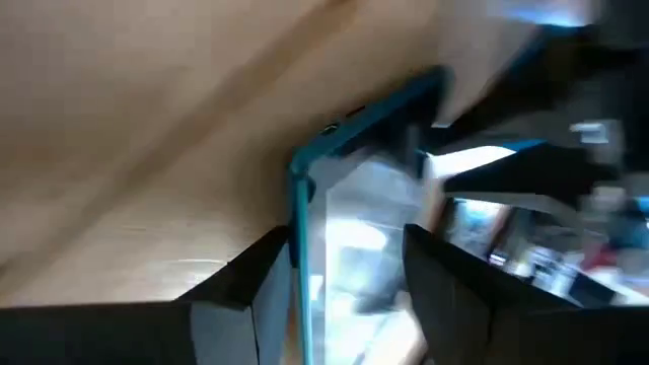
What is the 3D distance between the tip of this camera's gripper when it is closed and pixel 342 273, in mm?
50

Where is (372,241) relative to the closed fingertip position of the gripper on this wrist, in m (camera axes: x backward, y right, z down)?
(-0.054, 0.013, 0.011)

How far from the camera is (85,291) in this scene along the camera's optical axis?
0.259 feet

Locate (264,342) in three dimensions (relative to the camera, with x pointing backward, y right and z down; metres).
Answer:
(-0.071, -0.013, 0.035)

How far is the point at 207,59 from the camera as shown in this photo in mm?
80

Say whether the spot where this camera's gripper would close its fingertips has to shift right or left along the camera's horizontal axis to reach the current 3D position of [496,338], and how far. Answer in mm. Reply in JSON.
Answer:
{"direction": "right", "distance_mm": 20}

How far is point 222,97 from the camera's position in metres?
0.09

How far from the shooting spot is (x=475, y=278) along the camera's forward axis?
6.9cm

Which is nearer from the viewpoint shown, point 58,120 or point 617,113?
point 58,120

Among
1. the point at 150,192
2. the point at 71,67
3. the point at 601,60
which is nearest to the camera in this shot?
the point at 71,67

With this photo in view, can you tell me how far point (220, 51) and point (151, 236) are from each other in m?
0.05

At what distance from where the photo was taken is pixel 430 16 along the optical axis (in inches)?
6.13

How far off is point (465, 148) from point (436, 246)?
0.09m

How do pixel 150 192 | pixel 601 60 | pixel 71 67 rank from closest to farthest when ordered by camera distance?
1. pixel 71 67
2. pixel 150 192
3. pixel 601 60

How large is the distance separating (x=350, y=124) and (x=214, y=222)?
5.9cm

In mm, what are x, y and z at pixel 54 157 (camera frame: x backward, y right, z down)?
(-64, -53, -5)

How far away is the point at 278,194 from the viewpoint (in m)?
0.12

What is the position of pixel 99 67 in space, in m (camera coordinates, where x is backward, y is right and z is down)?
(-0.063, -0.044, -0.022)

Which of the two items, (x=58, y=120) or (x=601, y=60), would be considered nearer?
(x=58, y=120)

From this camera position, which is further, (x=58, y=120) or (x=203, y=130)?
(x=203, y=130)

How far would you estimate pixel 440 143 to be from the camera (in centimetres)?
15.9

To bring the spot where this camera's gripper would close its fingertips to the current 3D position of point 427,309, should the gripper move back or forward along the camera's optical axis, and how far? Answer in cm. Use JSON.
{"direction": "back", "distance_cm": 2.3}

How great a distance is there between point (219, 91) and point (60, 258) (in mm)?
53

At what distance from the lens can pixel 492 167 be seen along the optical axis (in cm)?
17.7

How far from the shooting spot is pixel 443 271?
0.08m

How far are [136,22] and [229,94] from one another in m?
0.03

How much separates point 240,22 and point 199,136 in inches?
1.22
